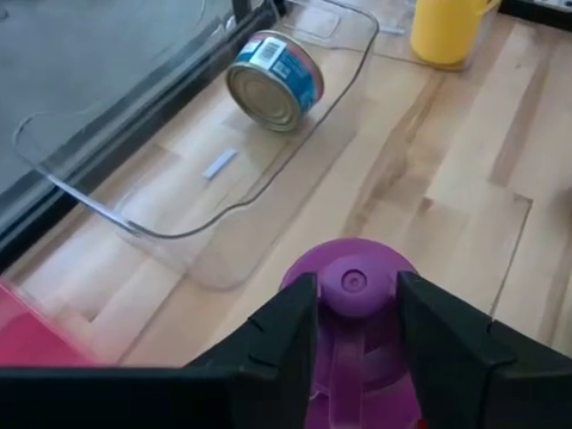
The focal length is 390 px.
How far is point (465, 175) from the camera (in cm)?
36.0
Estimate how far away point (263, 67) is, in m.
0.32
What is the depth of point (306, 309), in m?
0.08
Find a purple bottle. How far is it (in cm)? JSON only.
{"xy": [361, 393], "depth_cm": 10.1}
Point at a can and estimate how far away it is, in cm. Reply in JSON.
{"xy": [274, 78], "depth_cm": 32.3}
